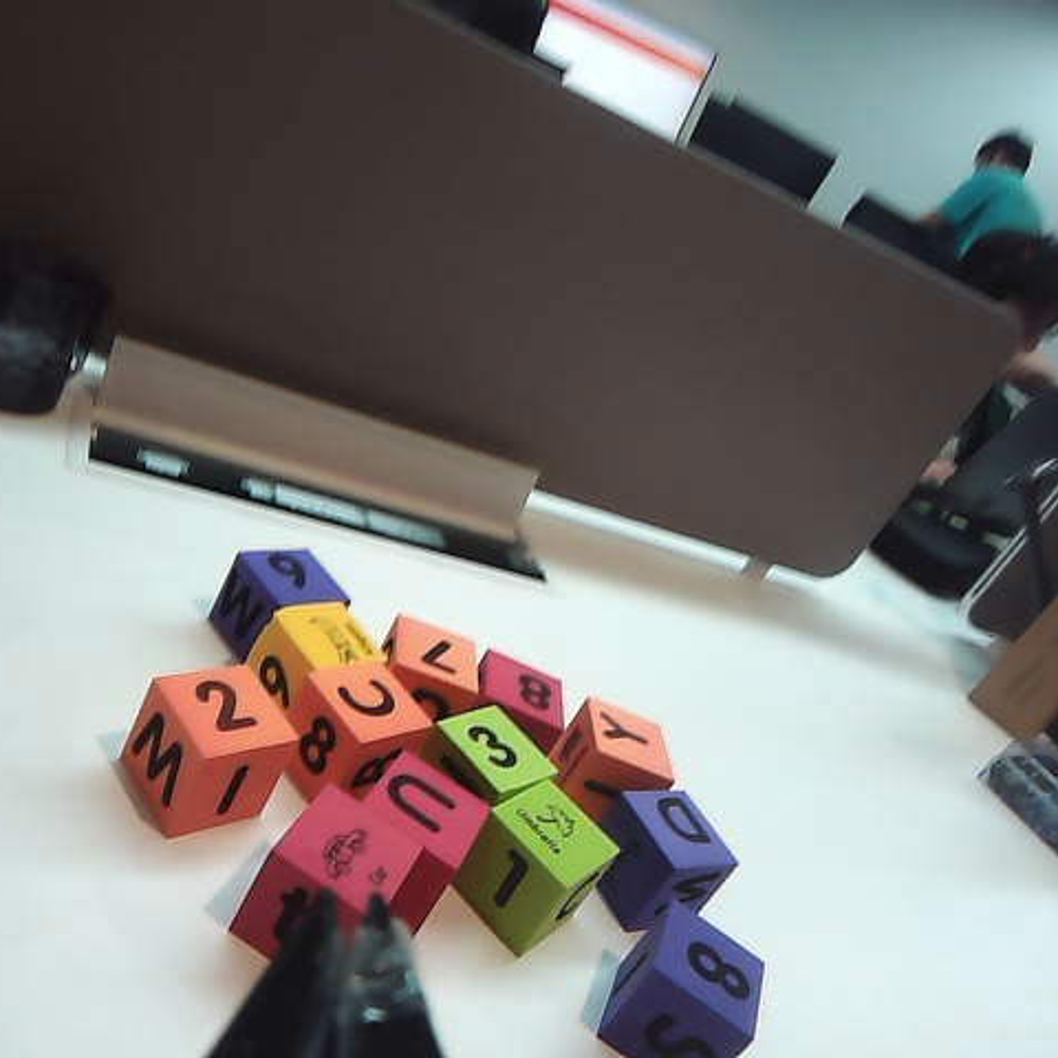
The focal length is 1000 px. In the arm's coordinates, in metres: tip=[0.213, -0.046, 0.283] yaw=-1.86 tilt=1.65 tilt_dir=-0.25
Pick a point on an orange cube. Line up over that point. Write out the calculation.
Orange cube: pixel (208, 750)
Going straight down, the gripper lands: below the image
Offset right in the image ≈ -0.017 m
Offset up in the image ≈ 0.277 m
Image right, in the arm's axes = (cos(yaw), sin(yaw)) = (cos(-1.86), sin(-1.86)) = (-0.285, -0.958)
Image up, in the arm's axes = (-sin(yaw), cos(yaw)) = (0.958, -0.285)
Move = offset right · image right + offset up · image up = -0.017 · (-0.285, -0.958) + 0.277 · (0.958, -0.285) = (0.270, -0.063) m
New position = tip + move = (0.213, -0.046) + (0.270, -0.063) = (0.483, -0.109) m
Length of the move = √(0.270² + (-0.063)²) = 0.277 m
Lined up to begin with (within 0.02 m)? 0.277 ≥ 0.02, so no
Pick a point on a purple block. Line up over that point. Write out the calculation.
Purple block: pixel (673, 858)
Going straight down, the gripper lands: below the image
Offset right in the image ≈ 0.219 m
Offset up in the image ≈ 0.324 m
Image right, in the arm's axes = (cos(yaw), sin(yaw)) = (cos(-1.86), sin(-1.86)) = (-0.285, -0.958)
Image up, in the arm's axes = (-sin(yaw), cos(yaw)) = (0.958, -0.285)
Move = offset right · image right + offset up · image up = 0.219 · (-0.285, -0.958) + 0.324 · (0.958, -0.285) = (0.248, -0.302) m
New position = tip + move = (0.213, -0.046) + (0.248, -0.302) = (0.461, -0.348) m
Length of the move = √(0.248² + (-0.302)²) = 0.391 m
Lined up to begin with (within 0.02 m)? 0.391 ≥ 0.02, so no
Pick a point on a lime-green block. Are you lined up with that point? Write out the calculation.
Lime-green block: pixel (536, 860)
Going straight down, the gripper lands: below the image
Offset right in the image ≈ 0.141 m
Offset up in the image ≈ 0.289 m
Image right, in the arm's axes = (cos(yaw), sin(yaw)) = (cos(-1.86), sin(-1.86)) = (-0.285, -0.958)
Image up, in the arm's axes = (-sin(yaw), cos(yaw)) = (0.958, -0.285)
Move = offset right · image right + offset up · image up = 0.141 · (-0.285, -0.958) + 0.289 · (0.958, -0.285) = (0.237, -0.217) m
New position = tip + move = (0.213, -0.046) + (0.237, -0.217) = (0.450, -0.263) m
Length of the move = √(0.237² + (-0.217)²) = 0.321 m
Lined up (within 0.02 m)? 0.321 ≥ 0.02, so no
